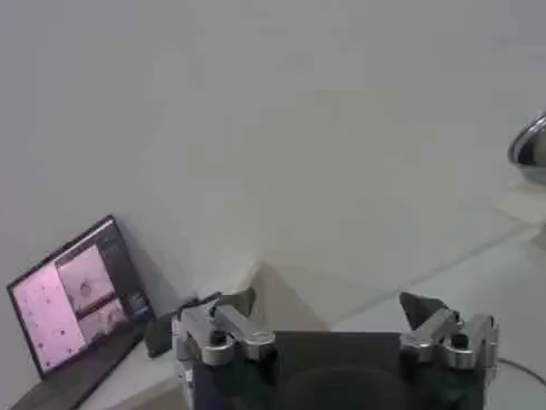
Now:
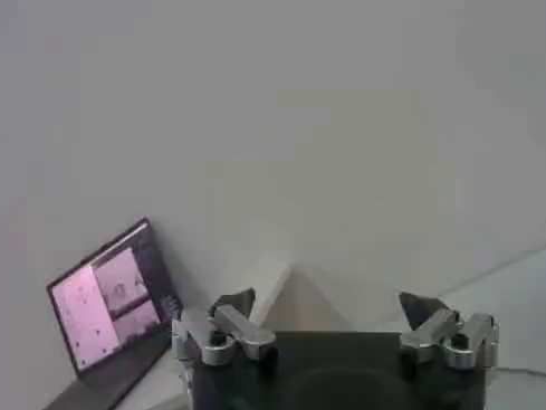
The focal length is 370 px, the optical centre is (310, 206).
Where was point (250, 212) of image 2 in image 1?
[218, 208]
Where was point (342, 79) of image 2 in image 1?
[308, 75]
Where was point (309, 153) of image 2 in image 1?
[277, 148]
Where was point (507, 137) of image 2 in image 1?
[468, 133]
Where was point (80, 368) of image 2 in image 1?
[44, 369]
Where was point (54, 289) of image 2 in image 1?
[14, 289]
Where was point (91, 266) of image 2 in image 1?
[54, 265]
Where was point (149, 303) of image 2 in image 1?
[115, 301]
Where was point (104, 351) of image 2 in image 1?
[69, 351]
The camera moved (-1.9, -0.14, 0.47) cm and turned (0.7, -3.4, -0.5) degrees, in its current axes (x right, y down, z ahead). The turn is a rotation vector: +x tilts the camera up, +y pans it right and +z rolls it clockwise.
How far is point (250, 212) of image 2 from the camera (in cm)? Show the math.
In image 1: (218, 208)
Lens distortion: small
Without the rotation = (218, 208) rotated by (-0.7, 3.4, 0.5) degrees = (241, 212)
Shift in x = 241 - 250 = -9 px, too small to triangulate
Depth ~ 76.8 cm
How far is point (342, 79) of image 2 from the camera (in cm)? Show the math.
In image 1: (308, 75)
Lens distortion: small
Without the rotation = (308, 75) rotated by (-0.7, 3.4, 0.5) degrees = (331, 80)
Shift in x = 331 - 342 = -11 px
Pixels from centre = 331 - 310 = 21 px
Depth = (focal length * move right - pixels from centre * move ahead) / shift = (370 * (-1.9) - 21 * 0.47) / (-11) = (-703 - 9.87) / (-11) = -712.87 / (-11) = 64.8 cm
